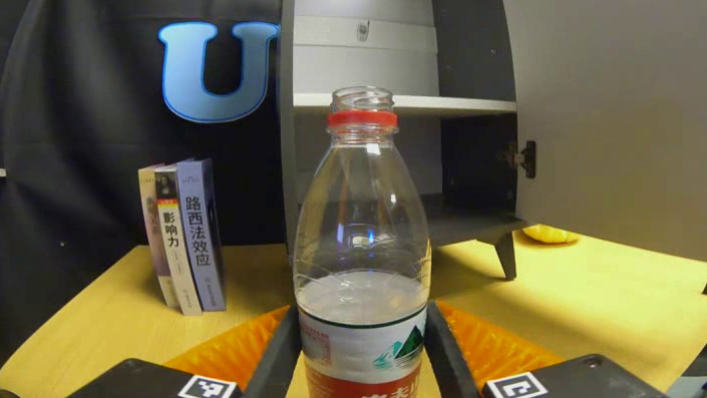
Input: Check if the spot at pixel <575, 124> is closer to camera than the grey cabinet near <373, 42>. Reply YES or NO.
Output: YES.
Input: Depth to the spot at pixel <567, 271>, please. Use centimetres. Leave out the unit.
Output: 50.2
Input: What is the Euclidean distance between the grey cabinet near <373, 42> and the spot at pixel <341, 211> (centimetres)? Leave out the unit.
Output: 62.5
